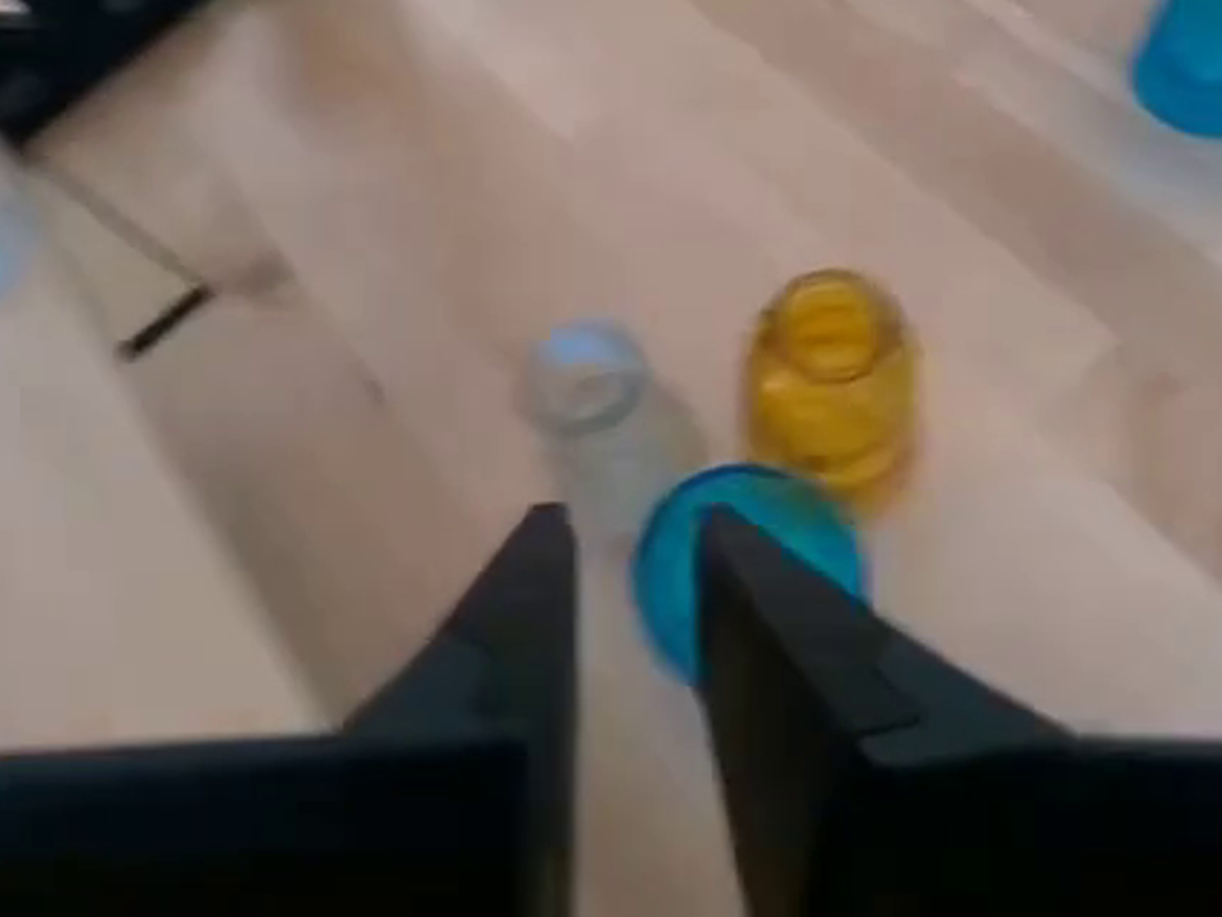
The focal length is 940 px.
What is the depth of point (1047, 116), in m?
0.397
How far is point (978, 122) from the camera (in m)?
0.404
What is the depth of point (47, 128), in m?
0.559
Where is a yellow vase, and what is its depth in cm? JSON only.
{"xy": [834, 359], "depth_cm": 27.3}
